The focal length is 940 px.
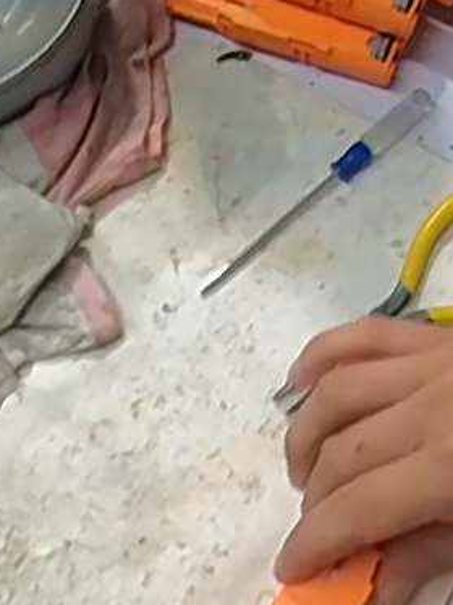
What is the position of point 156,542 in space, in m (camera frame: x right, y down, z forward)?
(-0.023, 0.082, 0.341)

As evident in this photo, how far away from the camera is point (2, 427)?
364 millimetres

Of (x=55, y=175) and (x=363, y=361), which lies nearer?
(x=363, y=361)

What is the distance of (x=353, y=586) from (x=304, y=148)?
0.18 meters

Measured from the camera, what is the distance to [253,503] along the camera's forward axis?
13.46 inches

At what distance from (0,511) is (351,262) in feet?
0.52

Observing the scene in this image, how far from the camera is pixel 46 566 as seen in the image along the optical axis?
342mm

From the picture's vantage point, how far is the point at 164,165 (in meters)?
0.40

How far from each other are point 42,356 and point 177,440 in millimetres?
62

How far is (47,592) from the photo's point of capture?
0.34 metres

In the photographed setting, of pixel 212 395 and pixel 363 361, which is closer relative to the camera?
pixel 363 361

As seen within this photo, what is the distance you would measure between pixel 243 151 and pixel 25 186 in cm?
9.1

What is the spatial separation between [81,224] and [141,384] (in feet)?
0.23

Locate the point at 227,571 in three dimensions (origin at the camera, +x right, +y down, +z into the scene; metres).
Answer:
(0.001, 0.091, 0.334)

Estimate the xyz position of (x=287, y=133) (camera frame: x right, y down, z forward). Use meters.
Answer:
(0.026, -0.073, 0.397)

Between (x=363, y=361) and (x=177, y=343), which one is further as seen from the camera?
(x=177, y=343)

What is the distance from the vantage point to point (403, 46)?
389mm

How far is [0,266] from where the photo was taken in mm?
364

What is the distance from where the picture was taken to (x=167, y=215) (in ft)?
1.27

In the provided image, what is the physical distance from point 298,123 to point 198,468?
0.495 feet

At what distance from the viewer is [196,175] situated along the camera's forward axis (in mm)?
393
